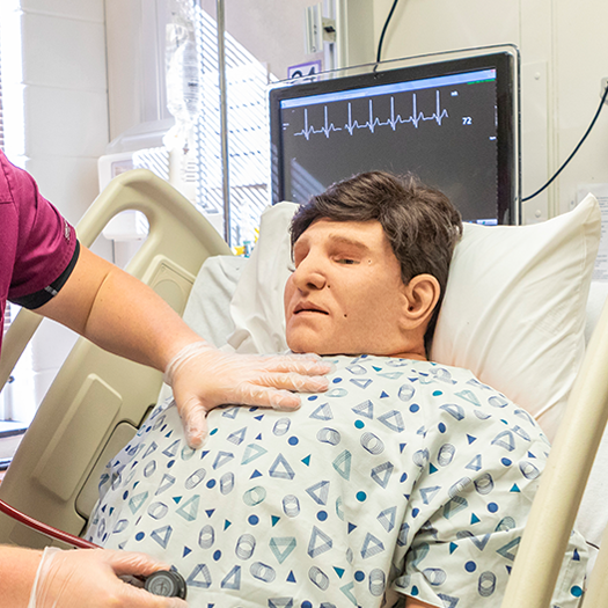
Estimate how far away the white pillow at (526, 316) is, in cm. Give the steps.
Endpoints: (594, 198), (539, 425)
Real size ≈ 37.3 cm
Size in pixels = √((594 - 539)² + (425 - 198)²) = 234 px
Focal length ≈ 900 px
Distance = focal length × real size / size in pixels = 900 × 37.3 / 234 = 143.5 cm
